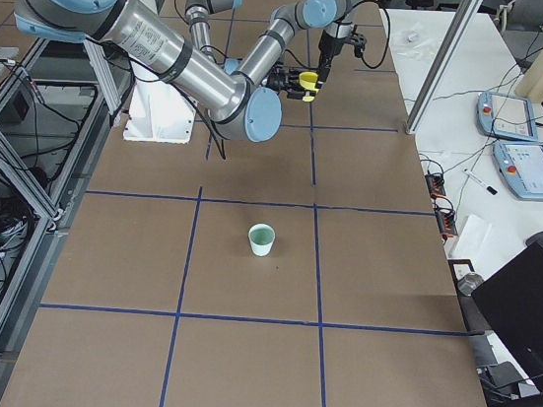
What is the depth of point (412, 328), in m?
1.000
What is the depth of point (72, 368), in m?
0.942
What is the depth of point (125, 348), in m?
0.970
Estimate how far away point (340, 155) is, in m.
1.380
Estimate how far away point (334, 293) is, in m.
1.059
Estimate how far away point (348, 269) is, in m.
1.102
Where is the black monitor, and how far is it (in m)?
(523, 299), 0.823 m
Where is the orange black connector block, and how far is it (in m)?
(444, 211), 1.297 m
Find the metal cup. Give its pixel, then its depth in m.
(469, 281), 1.096 m
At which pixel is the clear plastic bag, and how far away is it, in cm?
(409, 40), 196.1 cm
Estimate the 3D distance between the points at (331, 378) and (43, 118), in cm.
258.4
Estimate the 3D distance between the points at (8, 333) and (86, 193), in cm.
107.3
